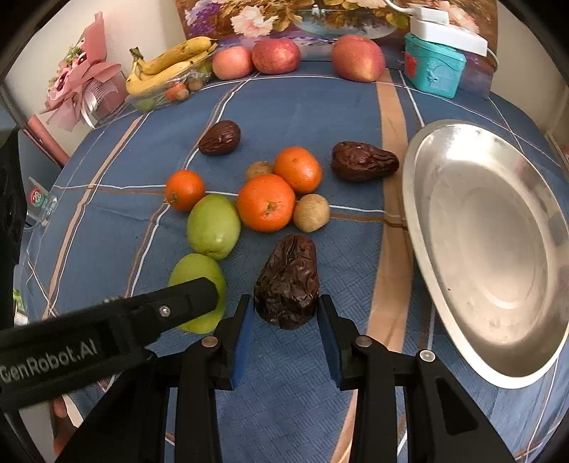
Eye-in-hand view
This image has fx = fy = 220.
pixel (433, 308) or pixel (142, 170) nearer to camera pixel (433, 308)
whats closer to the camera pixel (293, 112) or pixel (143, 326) pixel (143, 326)
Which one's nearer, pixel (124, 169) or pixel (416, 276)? pixel (416, 276)
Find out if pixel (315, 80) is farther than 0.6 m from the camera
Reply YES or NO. NO
